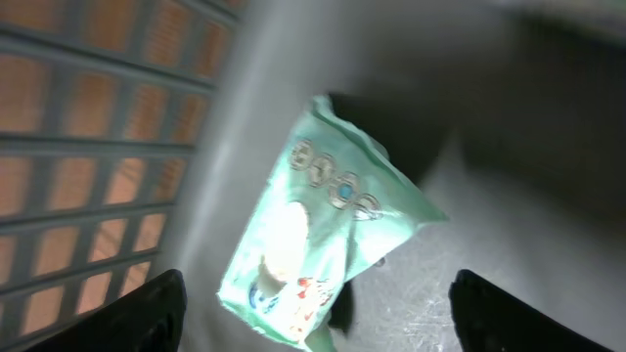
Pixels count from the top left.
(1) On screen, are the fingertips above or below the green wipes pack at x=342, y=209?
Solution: below
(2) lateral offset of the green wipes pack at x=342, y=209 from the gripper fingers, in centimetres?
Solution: right 1.1 cm
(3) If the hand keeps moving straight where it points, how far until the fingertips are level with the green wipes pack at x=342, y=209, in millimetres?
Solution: 29 mm
